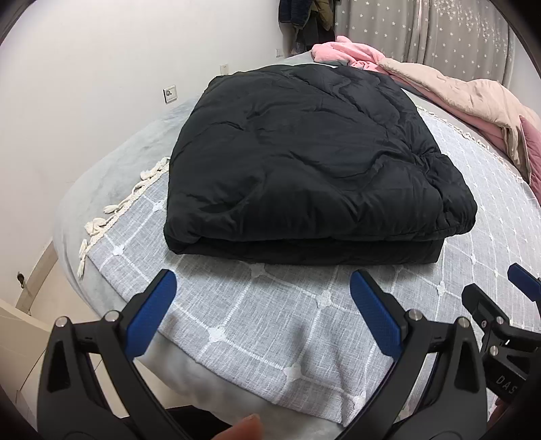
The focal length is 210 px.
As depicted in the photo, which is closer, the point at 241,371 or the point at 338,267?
the point at 241,371

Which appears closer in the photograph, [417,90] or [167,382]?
[167,382]

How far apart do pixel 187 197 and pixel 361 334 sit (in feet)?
0.562

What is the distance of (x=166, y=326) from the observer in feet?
0.450

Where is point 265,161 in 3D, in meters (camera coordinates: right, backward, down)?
(0.002, -0.145, -0.039)

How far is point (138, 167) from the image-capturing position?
24.5 centimetres

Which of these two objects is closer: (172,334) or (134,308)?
(134,308)

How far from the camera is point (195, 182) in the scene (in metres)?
0.151

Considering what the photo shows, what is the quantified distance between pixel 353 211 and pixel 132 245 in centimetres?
19.8

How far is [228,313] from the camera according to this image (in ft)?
0.476

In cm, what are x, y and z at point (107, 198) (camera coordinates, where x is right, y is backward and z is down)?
(-20.0, -21.1, -2.3)

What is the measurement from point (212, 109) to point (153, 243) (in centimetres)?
14.3

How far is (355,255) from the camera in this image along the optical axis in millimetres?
160

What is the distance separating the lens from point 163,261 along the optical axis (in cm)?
16.9

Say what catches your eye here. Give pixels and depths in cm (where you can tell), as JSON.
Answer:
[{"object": "white wall", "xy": [101, 68]}, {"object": "black quilted padded jacket", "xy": [304, 162], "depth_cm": 14.4}, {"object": "grey grid-patterned bedspread", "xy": [270, 321], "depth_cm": 14.3}]

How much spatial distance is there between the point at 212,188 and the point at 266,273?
0.262 feet

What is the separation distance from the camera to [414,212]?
5.10 inches

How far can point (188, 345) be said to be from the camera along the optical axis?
0.422ft
